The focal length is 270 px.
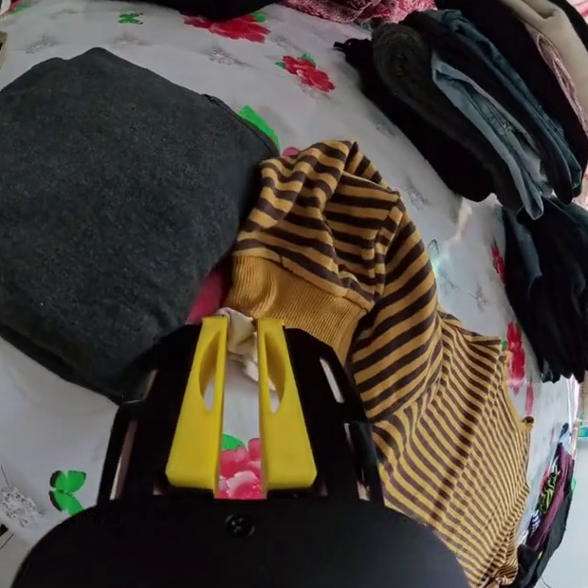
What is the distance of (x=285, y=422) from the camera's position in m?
0.072

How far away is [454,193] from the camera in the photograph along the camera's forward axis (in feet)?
1.416

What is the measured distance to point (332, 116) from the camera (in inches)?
12.10

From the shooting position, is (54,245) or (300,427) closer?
(300,427)

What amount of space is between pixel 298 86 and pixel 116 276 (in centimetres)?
33.6

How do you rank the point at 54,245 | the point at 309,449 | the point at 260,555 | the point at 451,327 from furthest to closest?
the point at 451,327 → the point at 54,245 → the point at 309,449 → the point at 260,555

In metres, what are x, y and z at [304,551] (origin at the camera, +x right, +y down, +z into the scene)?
(0.005, 0.050, 0.038)

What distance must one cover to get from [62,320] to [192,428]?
85mm

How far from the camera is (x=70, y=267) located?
0.319 feet

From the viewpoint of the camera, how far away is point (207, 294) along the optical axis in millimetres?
180

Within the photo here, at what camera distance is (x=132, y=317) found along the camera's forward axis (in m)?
0.108

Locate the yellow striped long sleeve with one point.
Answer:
[395,350]

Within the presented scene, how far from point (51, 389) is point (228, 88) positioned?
1.055ft

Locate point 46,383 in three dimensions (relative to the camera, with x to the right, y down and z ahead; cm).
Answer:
(-15.3, 5.4, 11.4)

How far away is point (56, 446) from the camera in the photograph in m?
0.106

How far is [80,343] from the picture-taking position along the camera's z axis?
9.4 centimetres

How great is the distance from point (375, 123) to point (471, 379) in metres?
0.374

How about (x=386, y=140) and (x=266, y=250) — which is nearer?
(x=266, y=250)

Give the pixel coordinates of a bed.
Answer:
[26,415]
